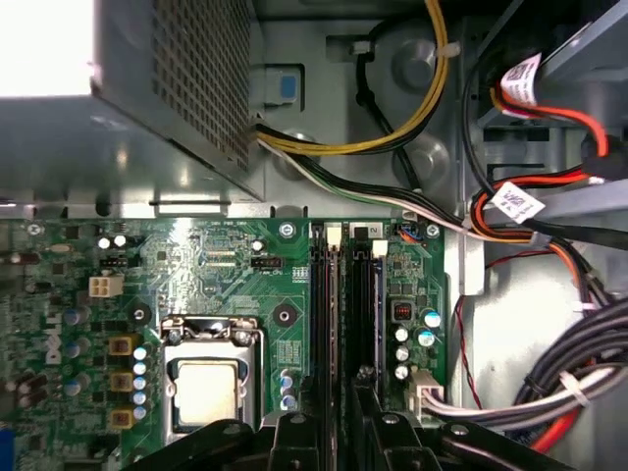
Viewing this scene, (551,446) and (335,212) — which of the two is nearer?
(551,446)

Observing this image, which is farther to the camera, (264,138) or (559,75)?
(264,138)

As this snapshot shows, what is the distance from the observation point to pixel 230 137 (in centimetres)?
13.7

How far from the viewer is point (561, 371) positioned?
0.142 m

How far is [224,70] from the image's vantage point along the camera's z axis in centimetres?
12.9

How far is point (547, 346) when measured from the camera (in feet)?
0.676

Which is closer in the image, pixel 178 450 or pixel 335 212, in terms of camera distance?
pixel 178 450

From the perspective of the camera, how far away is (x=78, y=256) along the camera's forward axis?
0.661 ft

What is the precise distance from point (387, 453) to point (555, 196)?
0.090 m

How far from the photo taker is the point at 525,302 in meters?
0.206

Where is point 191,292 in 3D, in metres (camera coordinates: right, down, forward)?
(-0.062, 0.027, 0.198)

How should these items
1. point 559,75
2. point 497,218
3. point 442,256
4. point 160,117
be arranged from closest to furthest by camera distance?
point 160,117 → point 559,75 → point 497,218 → point 442,256

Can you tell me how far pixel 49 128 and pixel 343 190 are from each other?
0.137 m

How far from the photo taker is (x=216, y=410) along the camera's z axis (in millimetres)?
192

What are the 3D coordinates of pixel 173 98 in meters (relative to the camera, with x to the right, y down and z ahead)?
(-0.031, -0.031, 0.086)

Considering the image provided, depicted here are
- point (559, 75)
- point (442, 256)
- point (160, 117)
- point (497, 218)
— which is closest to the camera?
point (160, 117)

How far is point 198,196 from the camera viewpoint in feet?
0.621

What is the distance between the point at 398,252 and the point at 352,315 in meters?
0.042

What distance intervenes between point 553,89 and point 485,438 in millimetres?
126

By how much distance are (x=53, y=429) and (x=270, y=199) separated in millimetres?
165

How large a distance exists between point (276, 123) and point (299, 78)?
0.027 m

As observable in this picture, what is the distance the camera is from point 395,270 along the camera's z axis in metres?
0.194

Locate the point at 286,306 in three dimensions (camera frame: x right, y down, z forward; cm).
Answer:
(-1.3, 3.3, 19.5)
